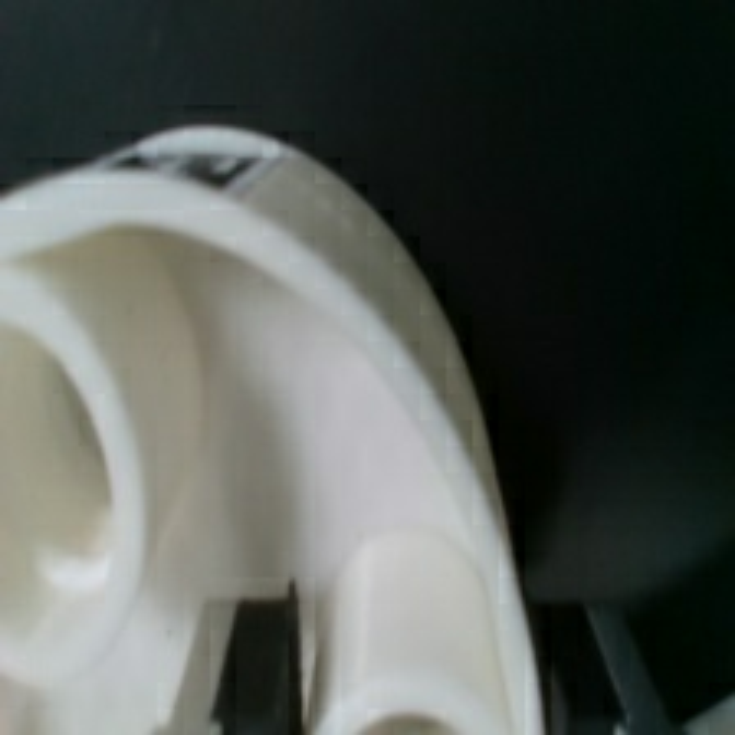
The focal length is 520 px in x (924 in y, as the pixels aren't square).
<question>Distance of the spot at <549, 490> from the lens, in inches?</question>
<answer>Roughly 3.6 in.</answer>
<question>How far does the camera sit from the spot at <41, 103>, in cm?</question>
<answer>Roughly 8.6 cm.</answer>
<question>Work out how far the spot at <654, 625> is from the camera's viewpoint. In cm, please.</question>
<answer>Roughly 9.7 cm.</answer>
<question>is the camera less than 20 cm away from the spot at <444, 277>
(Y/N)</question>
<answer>Y.</answer>
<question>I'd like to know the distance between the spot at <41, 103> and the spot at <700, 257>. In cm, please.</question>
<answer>Roughly 10.8 cm.</answer>
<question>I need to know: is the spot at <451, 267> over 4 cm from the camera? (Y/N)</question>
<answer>Y.</answer>
